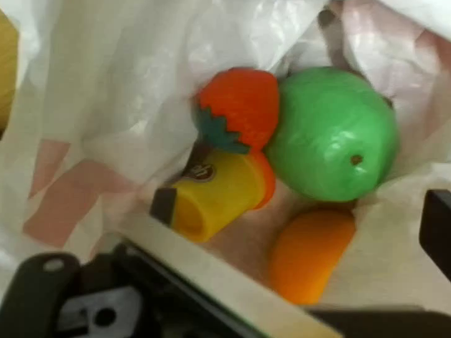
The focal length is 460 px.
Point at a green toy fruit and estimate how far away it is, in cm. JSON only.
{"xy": [330, 149], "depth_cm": 25.3}
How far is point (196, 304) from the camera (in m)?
0.087
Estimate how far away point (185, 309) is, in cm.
8.9
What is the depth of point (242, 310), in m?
0.084
